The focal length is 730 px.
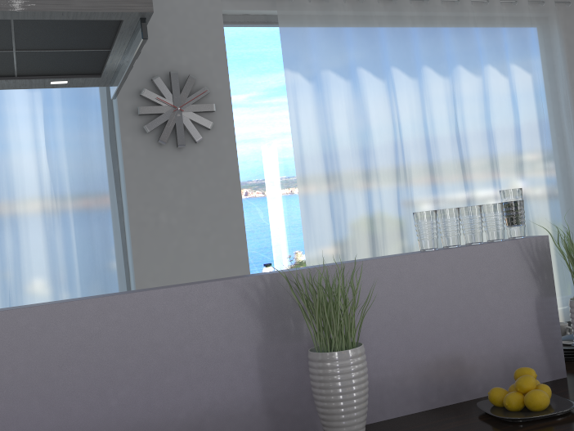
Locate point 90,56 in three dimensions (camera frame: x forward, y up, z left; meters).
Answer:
(2.38, 0.52, 0.64)

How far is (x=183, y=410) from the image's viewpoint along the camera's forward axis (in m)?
1.86

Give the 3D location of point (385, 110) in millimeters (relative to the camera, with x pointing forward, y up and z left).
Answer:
(5366, 783, -737)

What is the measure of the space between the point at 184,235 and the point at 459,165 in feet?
7.22

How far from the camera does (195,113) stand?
4.85m

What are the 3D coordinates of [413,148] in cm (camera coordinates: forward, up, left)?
(545, 51, -96)

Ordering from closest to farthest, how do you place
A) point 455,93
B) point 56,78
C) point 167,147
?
1. point 56,78
2. point 167,147
3. point 455,93

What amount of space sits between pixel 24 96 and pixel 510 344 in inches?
137

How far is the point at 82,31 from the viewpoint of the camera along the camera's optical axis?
2093 millimetres

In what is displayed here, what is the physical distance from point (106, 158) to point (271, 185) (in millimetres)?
1200

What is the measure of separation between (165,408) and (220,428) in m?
0.15

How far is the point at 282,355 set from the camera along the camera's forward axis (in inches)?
76.7

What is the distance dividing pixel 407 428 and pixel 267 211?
3.42 metres

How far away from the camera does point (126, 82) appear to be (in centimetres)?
471

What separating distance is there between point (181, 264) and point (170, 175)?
1.91ft

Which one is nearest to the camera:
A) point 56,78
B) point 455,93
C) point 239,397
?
point 239,397

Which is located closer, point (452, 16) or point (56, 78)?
point (56, 78)

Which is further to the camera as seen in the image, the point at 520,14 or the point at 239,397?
the point at 520,14

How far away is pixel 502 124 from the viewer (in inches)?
226

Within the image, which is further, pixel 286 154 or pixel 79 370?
pixel 286 154

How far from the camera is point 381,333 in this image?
2.04 m

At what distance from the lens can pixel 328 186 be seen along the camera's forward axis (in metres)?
5.18

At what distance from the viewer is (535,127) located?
19.1ft
